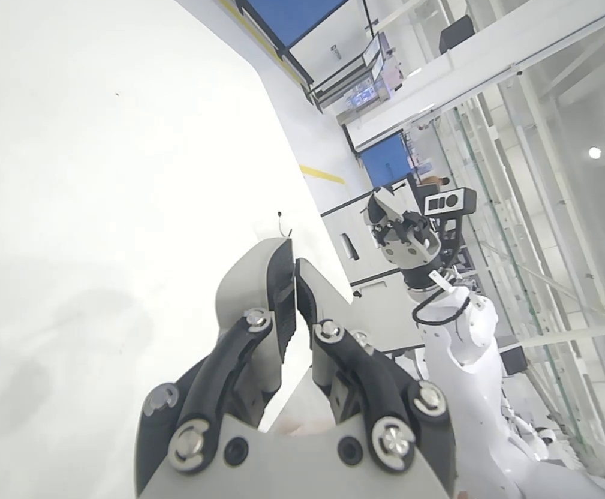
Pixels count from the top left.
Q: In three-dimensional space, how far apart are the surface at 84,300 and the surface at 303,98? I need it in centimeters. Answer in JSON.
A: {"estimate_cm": 304.9}
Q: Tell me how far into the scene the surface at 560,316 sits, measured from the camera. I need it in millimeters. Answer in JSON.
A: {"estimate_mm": 3911}
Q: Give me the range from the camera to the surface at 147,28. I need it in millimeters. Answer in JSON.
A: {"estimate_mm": 307}
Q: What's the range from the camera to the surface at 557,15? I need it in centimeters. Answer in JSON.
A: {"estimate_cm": 216.0}
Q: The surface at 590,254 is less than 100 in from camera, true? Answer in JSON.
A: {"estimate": false}
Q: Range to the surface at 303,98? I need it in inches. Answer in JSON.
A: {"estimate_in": 108.5}
